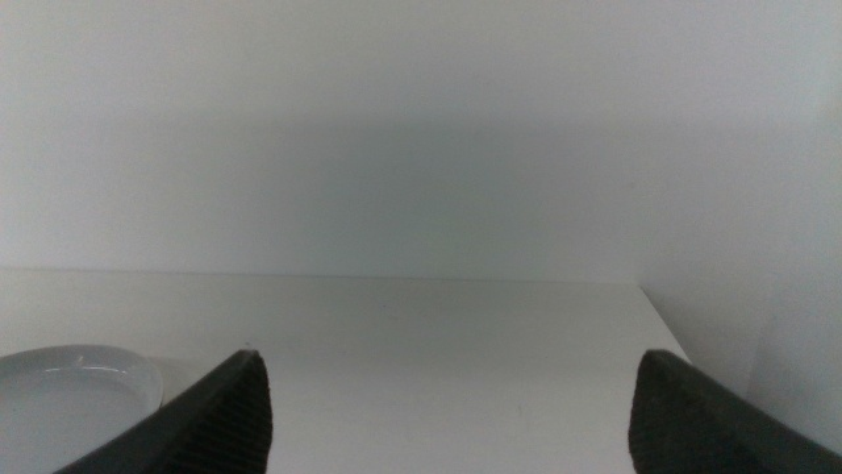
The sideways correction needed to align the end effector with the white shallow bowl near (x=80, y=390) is 26.1 cm to the left.
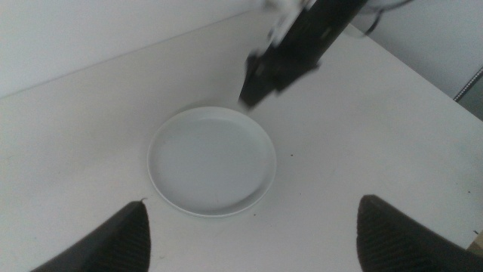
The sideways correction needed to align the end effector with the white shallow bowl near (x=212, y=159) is 4.9 cm to the left.
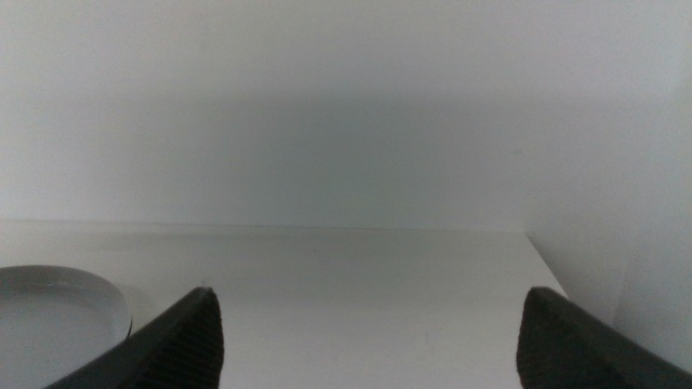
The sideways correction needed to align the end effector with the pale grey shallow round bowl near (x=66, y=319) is 26.0 cm to the left.
